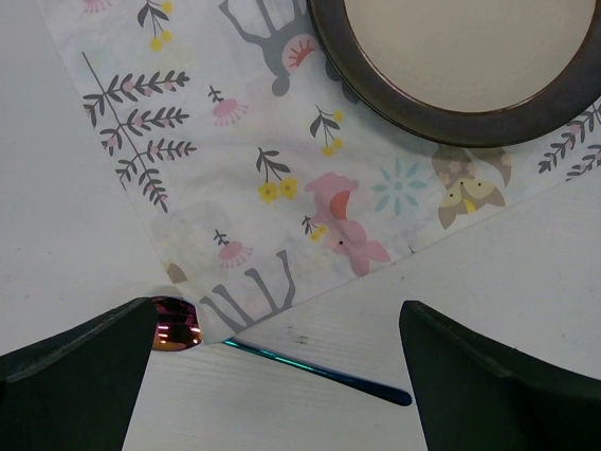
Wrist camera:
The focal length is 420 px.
Between the plate at 474,73 and the cloth at 274,191, the object the gripper's fingertips would have to travel farther to reach is the plate.
Measured against the cloth at 274,191, the iridescent spoon at 178,332 falls to the left in the image.
the on-screen vertical direction for getting the iridescent spoon at 178,332 to the plate at 474,73 is up
